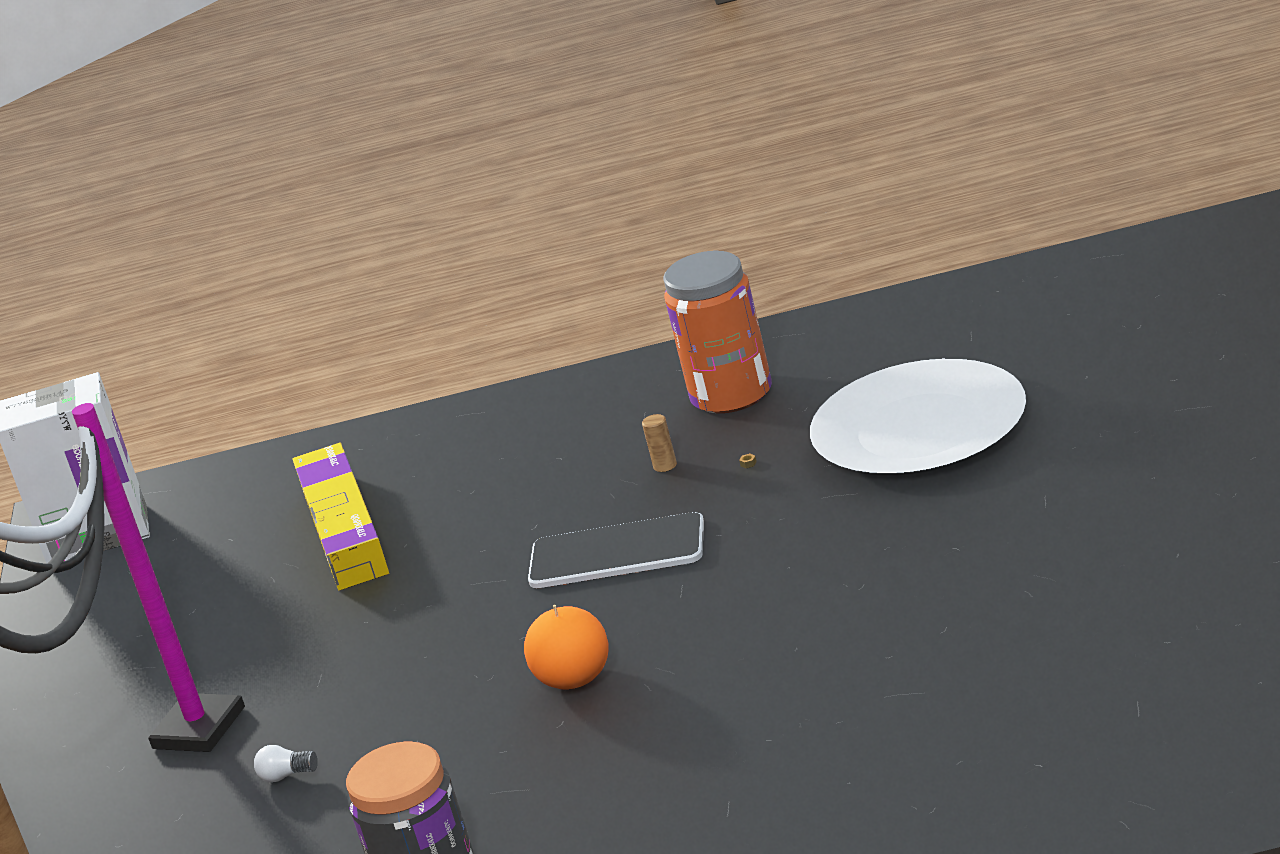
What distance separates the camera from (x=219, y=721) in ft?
7.936

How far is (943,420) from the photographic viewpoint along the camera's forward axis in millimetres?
2599

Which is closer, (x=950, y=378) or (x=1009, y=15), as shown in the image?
(x=950, y=378)

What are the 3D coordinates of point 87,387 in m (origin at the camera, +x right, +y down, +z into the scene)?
(-0.511, -0.037, 2.708)

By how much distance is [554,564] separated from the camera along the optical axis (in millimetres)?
2527

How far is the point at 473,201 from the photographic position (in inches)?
192.88

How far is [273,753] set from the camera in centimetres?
233.5

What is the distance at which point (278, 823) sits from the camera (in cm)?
229.8

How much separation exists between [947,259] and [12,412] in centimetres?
194.8

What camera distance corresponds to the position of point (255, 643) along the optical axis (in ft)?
8.335

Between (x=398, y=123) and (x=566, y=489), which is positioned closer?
(x=566, y=489)

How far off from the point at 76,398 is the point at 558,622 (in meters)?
0.601

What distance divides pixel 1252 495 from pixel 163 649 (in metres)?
0.898

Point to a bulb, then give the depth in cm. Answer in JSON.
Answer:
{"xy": [282, 762], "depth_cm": 233.2}

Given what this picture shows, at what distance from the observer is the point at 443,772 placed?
2.159m

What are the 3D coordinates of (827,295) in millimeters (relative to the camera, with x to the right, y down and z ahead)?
(276, -194, 4319)

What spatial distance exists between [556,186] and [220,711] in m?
2.536

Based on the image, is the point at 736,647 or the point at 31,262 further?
the point at 31,262
